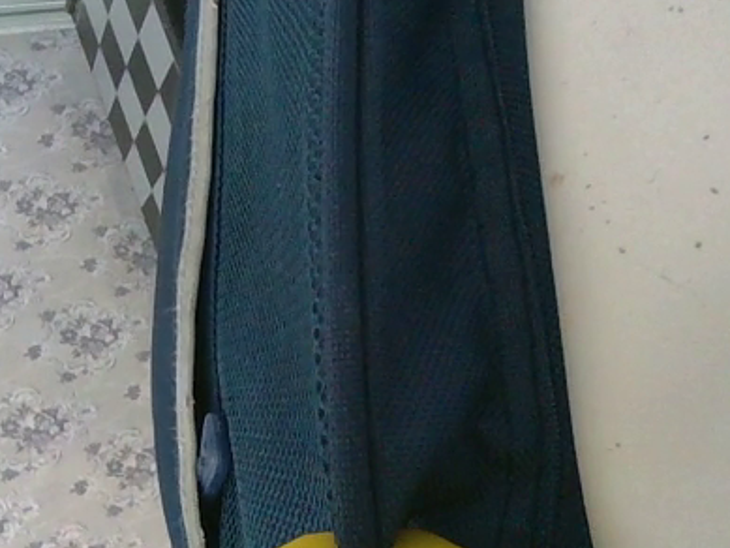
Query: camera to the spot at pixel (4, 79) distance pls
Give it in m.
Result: around 0.623m
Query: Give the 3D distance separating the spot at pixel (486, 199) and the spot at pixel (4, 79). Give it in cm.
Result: around 63.8cm
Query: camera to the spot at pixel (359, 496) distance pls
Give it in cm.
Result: around 8.1cm
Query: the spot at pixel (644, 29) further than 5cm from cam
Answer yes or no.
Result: yes
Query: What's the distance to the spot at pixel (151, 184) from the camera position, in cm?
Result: around 54.3cm
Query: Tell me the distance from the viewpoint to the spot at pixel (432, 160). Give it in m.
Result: around 0.094m
